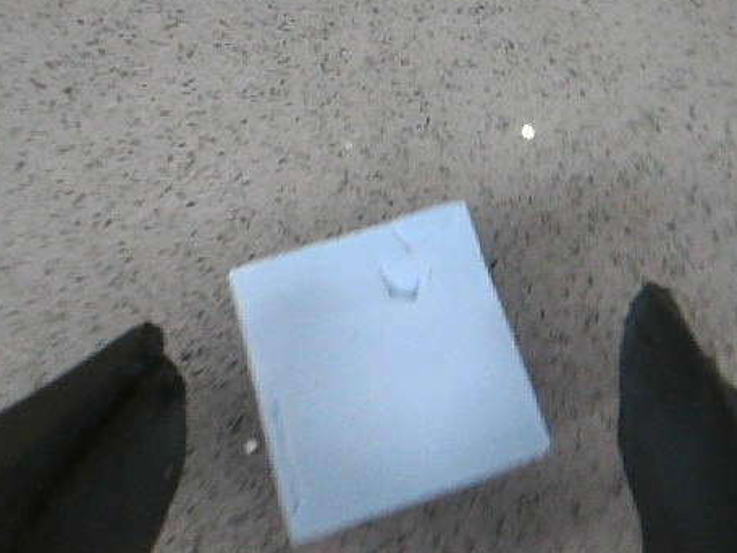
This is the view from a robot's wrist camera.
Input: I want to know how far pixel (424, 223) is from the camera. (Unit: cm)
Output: I'd estimate 19 centimetres.
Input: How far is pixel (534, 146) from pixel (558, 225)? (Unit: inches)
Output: About 1 inch apart.
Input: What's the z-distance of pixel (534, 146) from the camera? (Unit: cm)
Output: 26 centimetres from the camera.
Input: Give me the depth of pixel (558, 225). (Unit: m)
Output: Its depth is about 0.25 metres.
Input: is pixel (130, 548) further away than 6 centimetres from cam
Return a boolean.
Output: True
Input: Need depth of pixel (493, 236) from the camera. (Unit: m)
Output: The camera is 0.25 metres from pixel (493, 236).
